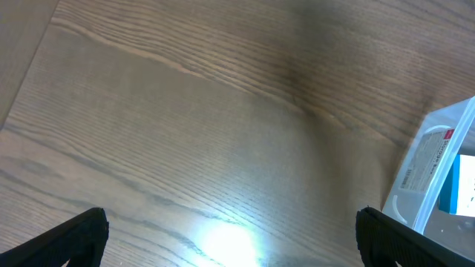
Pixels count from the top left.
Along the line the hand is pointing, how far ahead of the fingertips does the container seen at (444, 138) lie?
17 centimetres

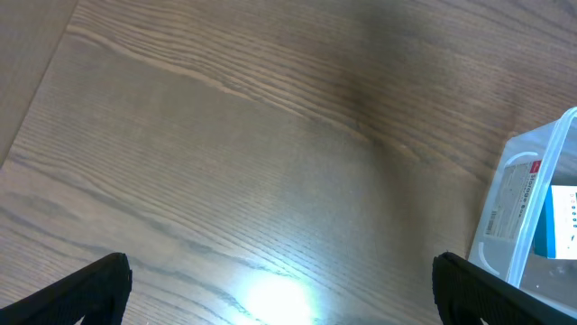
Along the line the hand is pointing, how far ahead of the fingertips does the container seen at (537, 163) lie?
18 centimetres

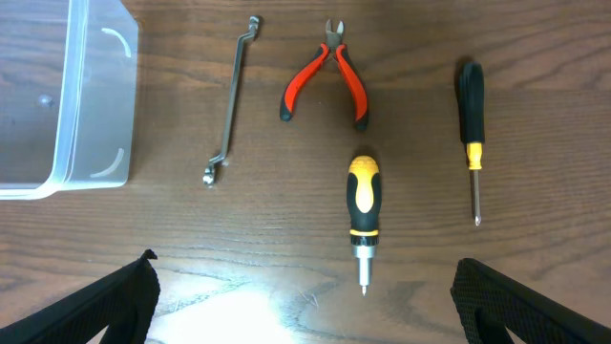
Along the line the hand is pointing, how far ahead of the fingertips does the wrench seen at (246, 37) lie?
25 centimetres

